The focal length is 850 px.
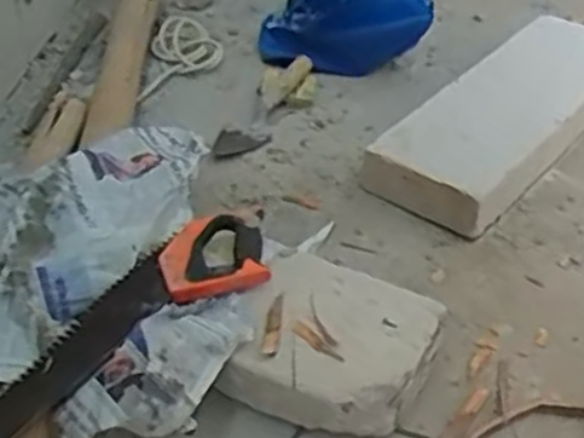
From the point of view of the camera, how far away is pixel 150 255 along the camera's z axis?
1.045 m

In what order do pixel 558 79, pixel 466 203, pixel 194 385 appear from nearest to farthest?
pixel 194 385 → pixel 466 203 → pixel 558 79

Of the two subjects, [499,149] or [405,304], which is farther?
[499,149]

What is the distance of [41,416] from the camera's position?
2.854 ft

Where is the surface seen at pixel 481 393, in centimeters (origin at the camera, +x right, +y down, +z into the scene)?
(23.0, 21.2, 101.7)

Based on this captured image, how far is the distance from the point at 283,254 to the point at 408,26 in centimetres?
65.6

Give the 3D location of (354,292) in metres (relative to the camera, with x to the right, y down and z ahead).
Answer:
(0.077, 0.090, 1.039)

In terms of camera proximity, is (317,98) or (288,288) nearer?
(288,288)

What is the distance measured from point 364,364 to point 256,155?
0.538 metres

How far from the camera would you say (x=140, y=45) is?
1.612 metres

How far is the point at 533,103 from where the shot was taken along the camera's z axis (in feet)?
4.534

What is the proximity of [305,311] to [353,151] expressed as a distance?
18.55 inches

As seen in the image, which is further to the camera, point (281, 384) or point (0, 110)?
point (0, 110)

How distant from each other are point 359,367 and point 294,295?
0.131m

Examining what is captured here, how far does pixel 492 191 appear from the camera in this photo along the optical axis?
1.242m

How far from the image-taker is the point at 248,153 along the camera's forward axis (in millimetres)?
1393

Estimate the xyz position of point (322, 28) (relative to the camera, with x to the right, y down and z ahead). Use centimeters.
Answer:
(5.5, -34.7, 155.6)

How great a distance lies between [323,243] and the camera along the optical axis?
1.205m

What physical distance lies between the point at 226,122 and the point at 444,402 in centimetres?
64.9

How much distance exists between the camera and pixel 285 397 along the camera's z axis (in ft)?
3.066

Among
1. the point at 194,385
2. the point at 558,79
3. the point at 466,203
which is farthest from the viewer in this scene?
the point at 558,79

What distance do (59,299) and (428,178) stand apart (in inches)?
21.69

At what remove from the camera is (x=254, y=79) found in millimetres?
1544
